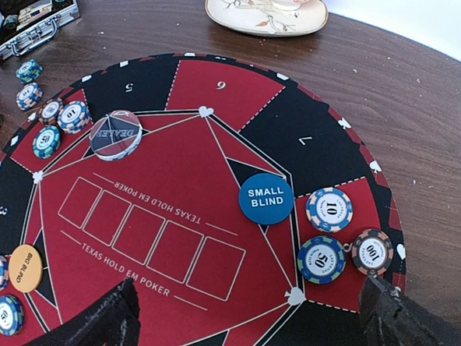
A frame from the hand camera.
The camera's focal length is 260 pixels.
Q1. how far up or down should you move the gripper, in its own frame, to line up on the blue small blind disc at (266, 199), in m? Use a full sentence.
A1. For the arm to point straight at the blue small blind disc at (266, 199), its up/down shift in the tool frame is 0.038 m down.

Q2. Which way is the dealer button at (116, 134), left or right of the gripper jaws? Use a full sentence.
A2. Measured against the claw, the dealer button at (116, 134) lies left.

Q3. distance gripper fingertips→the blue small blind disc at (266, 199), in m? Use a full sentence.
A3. From the end effector fingertips to the blue small blind disc at (266, 199) it is 0.139 m.

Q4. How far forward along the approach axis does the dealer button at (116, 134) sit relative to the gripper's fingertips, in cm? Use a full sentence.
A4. The approach-axis offset between the TCP and the dealer button at (116, 134) is 18.0 cm.

